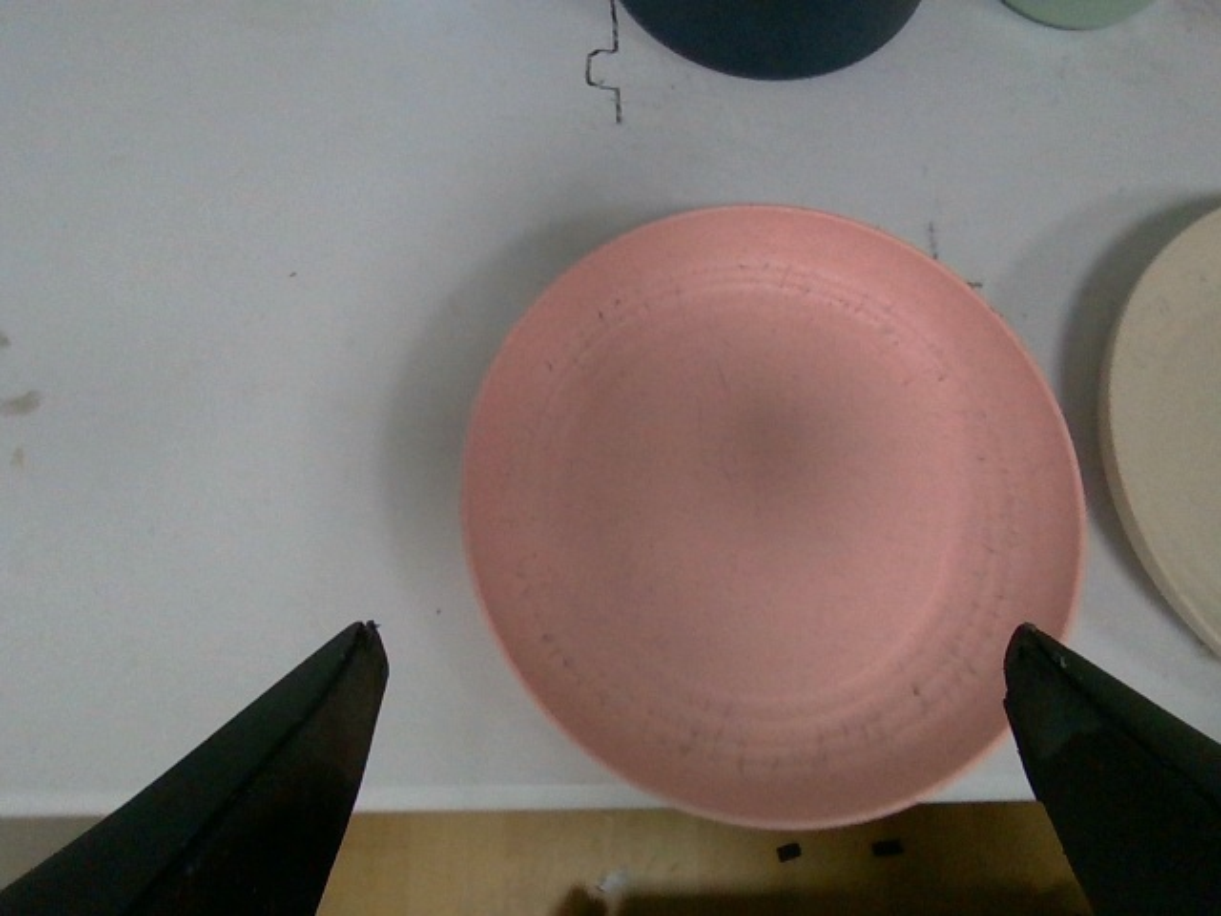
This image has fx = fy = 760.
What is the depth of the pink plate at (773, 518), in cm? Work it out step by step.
Physical size ≈ 22.4 cm
Opposite edges: (612, 768), (926, 258)
Size in the image = sqrt((926 - 612)^2 + (768 - 258)^2) = 599 px
Distance = focal length * physical size / size in the image = 760 * 22.4 / 599 = 28.4 cm
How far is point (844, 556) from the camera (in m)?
0.29
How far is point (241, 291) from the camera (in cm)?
31.2
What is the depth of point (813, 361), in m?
0.31
